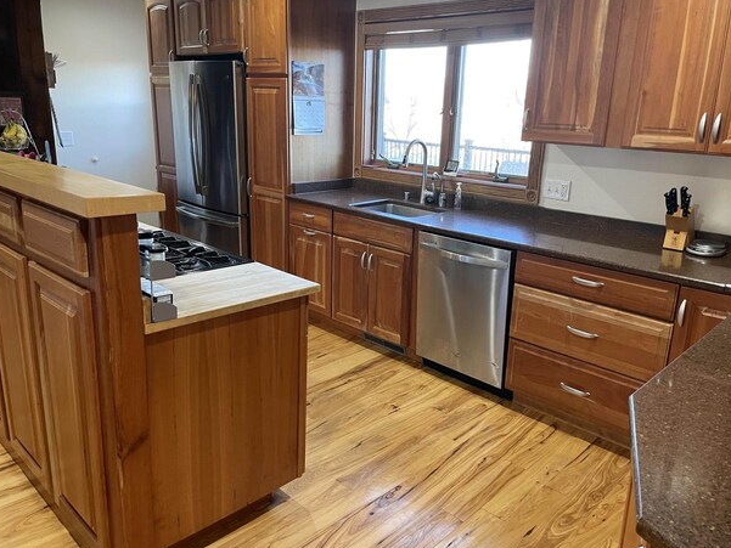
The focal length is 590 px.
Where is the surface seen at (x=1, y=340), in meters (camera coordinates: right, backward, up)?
(-1.31, -2.14, -0.24)

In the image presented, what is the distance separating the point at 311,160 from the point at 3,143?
180cm

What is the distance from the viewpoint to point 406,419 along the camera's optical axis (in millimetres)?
2848

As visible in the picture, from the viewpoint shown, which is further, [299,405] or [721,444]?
[299,405]

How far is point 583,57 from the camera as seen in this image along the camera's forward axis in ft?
8.68

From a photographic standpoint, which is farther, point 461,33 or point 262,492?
point 461,33

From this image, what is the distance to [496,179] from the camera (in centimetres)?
353

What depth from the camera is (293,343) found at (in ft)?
6.59

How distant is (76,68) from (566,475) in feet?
18.3

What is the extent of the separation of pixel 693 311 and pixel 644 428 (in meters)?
1.40

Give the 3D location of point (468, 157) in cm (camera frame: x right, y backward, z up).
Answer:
(65, -369, 73)

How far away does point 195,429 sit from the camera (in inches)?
71.2

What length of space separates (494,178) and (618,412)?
157 centimetres

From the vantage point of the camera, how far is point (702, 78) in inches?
91.3

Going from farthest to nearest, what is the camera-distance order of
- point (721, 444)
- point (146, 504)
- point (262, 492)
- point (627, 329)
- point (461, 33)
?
point (461, 33) → point (627, 329) → point (262, 492) → point (146, 504) → point (721, 444)

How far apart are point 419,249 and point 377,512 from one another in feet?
4.73

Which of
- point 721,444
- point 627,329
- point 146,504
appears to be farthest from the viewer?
point 627,329

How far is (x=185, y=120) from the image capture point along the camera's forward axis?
4.43 meters

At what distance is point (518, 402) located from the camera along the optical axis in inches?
118

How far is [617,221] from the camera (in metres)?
2.99

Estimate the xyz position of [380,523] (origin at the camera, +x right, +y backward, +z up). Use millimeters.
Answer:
(53, -2134, -908)

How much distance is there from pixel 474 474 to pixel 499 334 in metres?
0.75

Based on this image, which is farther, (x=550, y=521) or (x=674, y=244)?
(x=674, y=244)
